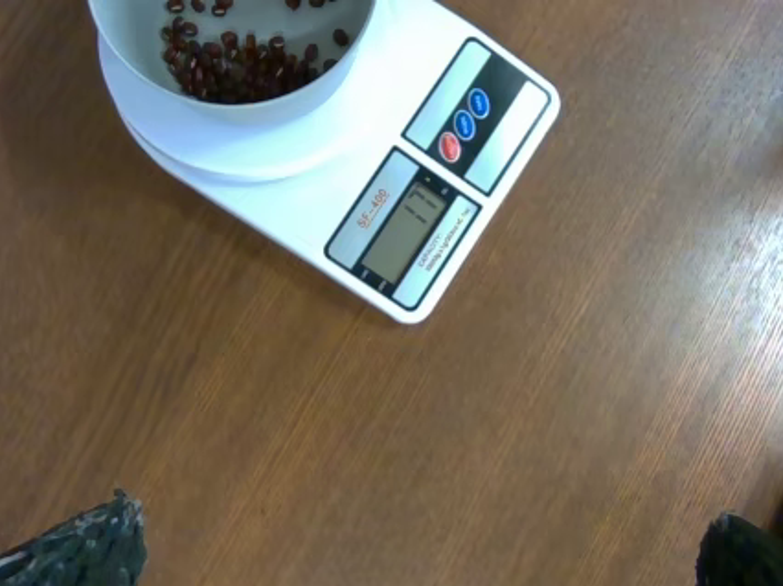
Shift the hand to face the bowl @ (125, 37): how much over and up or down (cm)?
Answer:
Jog 13 cm to the left and 7 cm up.
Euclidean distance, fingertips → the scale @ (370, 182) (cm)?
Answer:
Approximately 24 cm.
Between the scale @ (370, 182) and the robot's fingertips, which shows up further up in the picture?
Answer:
The scale @ (370, 182) is further up in the picture.
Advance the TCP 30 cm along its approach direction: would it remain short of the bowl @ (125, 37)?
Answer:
No.
